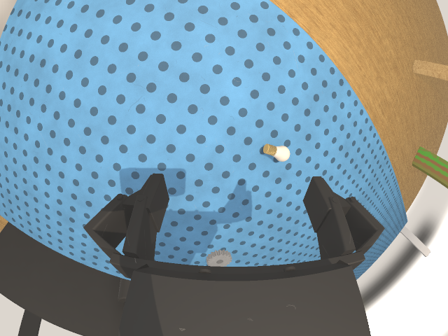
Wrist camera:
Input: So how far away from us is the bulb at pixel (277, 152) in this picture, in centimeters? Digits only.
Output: 23.8
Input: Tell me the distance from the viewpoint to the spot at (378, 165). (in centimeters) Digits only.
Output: 34.6
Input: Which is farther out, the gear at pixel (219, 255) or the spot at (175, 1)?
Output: gear at pixel (219, 255)
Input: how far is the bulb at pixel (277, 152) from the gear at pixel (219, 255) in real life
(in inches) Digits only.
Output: 8.6
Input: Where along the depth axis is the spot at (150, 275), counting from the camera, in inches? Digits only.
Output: 2.2
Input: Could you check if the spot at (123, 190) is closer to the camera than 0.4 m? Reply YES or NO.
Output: YES
